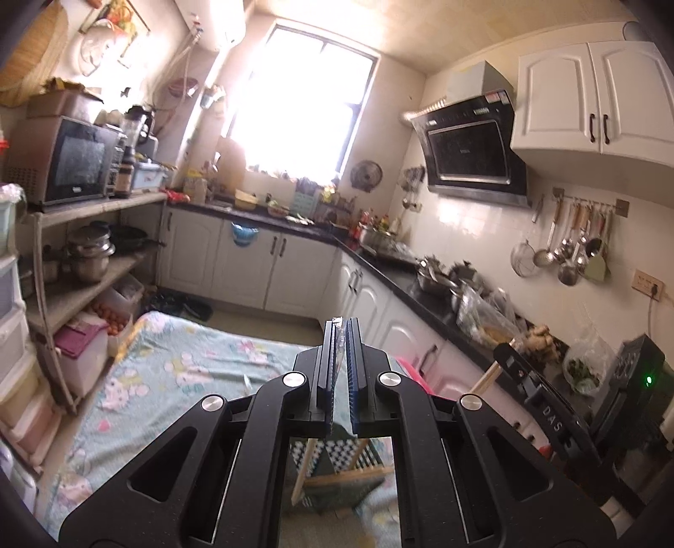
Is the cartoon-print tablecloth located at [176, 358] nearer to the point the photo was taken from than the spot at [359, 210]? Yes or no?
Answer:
yes
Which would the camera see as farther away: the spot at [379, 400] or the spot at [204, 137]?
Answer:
My answer is the spot at [204, 137].
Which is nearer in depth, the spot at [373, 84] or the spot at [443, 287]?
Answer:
The closer one is the spot at [443, 287].
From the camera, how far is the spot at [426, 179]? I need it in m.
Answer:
I'd estimate 1.93 m.
